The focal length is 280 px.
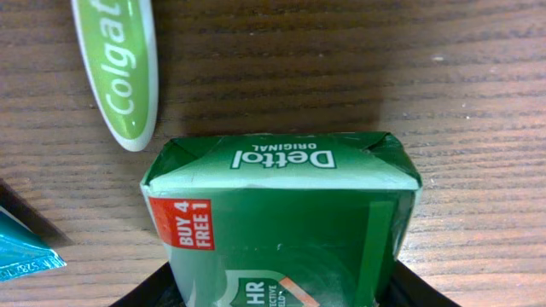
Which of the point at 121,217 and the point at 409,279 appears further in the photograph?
the point at 121,217

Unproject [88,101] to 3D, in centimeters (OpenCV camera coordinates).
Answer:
(-4.5, -1.3, 6.6)

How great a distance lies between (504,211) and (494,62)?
0.174 feet

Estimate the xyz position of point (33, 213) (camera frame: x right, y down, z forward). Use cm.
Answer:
(-7.4, 1.8, 8.4)

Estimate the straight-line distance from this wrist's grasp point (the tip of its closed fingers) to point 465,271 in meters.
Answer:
0.08

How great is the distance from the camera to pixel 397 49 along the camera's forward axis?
0.203 ft

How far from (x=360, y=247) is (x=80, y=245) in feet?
0.30

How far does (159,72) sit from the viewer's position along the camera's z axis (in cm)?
6.3

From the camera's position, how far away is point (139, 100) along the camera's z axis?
58 mm

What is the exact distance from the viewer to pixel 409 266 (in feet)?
0.34

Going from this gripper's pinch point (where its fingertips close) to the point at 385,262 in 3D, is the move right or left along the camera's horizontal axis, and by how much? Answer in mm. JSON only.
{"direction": "right", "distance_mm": 25}

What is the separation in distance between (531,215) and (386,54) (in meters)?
0.08

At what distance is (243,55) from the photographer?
0.202 ft

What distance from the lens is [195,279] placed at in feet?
0.20

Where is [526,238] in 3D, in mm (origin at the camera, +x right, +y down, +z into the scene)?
(88, 30, 96)

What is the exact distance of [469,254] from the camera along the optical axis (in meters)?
0.10

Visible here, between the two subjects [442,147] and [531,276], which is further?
[531,276]

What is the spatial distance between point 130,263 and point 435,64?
11.3cm

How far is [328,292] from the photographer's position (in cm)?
6.3

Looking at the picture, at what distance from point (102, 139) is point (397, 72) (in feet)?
0.25

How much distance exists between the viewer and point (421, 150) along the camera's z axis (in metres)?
0.08

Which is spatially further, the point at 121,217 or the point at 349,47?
the point at 121,217

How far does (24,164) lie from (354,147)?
0.287 feet

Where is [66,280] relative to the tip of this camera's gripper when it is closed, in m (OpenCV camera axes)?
(-0.077, 0.014, 0.007)

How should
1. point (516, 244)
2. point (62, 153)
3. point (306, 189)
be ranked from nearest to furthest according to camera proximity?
point (306, 189)
point (62, 153)
point (516, 244)

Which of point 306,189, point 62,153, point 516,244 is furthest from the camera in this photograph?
point 516,244
